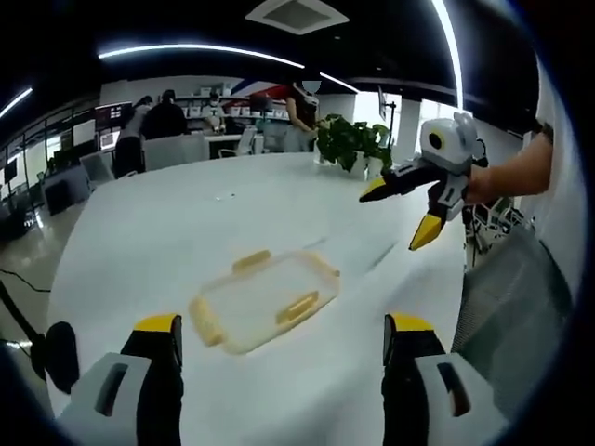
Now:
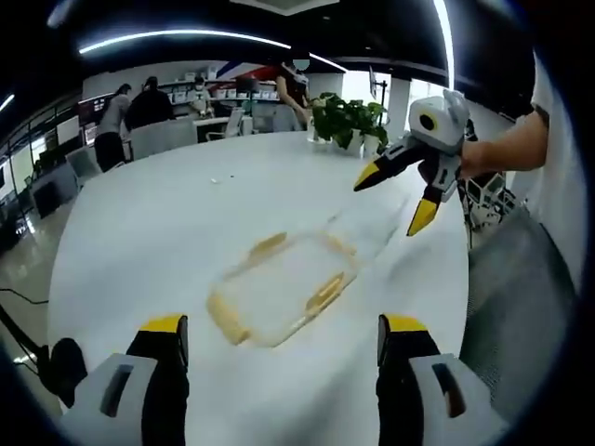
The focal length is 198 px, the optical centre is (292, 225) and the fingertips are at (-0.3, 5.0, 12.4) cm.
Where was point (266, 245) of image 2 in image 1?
[247, 262]
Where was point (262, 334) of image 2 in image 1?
[234, 340]
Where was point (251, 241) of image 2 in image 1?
[238, 257]
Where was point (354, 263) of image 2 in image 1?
[337, 283]
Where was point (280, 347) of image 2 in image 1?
[249, 354]
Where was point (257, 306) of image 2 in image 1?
[233, 316]
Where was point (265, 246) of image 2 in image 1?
[246, 263]
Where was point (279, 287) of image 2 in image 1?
[256, 301]
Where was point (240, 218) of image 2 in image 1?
[233, 235]
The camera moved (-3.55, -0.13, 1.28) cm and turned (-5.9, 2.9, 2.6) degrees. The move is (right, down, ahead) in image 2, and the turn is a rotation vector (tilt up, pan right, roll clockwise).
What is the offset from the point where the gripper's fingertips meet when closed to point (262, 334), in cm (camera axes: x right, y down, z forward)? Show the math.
In image 1: (234, 340)
Lens distortion: too large to triangulate
Depth ≈ 17.1 cm
Right of the camera ≈ -2.9 cm
Down from the camera ≈ 10.6 cm
From the fingertips = (right, down, depth) - fingertips = (-2.9, 10.6, 17.1) - (-0.3, 5.0, 12.4) = (-2.6, 5.6, 4.7) cm
Between the fingers? no
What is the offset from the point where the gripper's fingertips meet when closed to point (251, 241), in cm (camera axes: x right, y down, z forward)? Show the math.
In image 1: (238, 257)
Lens distortion: small
Without the rotation = (238, 257) rotated by (5.9, -2.9, -2.6) degrees = (229, 239)
Parallax in x = 229 - 251 = -22 px
Pixels from centre = 229 - 292 = -63 px
Depth = (focal length × move right - pixels from centre × move ahead) / parallax = (198 × (-3.55) - (-63) × 1.28) / (-22) = (-702.9 - (-80.64)) / (-22) = -622.26 / (-22) = 28.3 cm
Right of the camera = (x - centre x) × depth / focal length = (251 - 292) × 28.3 / 198 = -5.9 cm
Down from the camera = (y - centre y) × depth / focal length = (241 - 225) × 28.3 / 198 = 2.3 cm
From the fingertips = (right, down, depth) - fingertips = (-5.9, 2.3, 28.3) - (-0.3, 5.0, 12.4) = (-5.6, -2.7, 15.9) cm
Between the fingers? no
